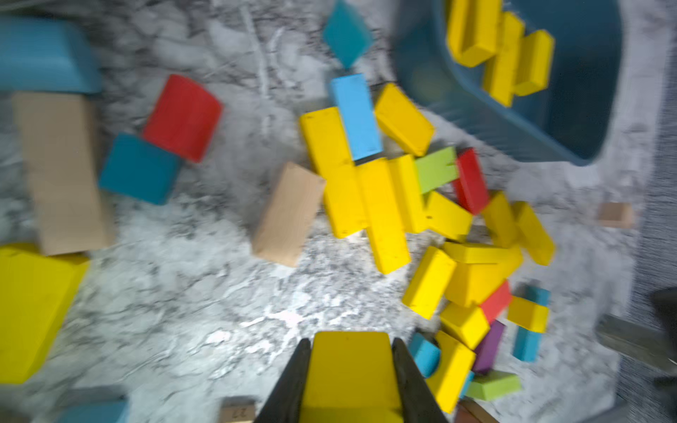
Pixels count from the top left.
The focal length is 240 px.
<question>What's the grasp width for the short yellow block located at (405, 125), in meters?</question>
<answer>0.033 meters</answer>
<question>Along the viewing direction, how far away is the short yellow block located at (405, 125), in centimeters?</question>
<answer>Around 19.7 centimeters.</answer>
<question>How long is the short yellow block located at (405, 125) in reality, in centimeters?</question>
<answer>Approximately 5.9 centimeters.</answer>
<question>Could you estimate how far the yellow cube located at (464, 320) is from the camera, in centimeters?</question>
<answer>That's 22.7 centimeters.</answer>
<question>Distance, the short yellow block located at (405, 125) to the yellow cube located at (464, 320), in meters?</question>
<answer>It comes to 0.179 meters.</answer>
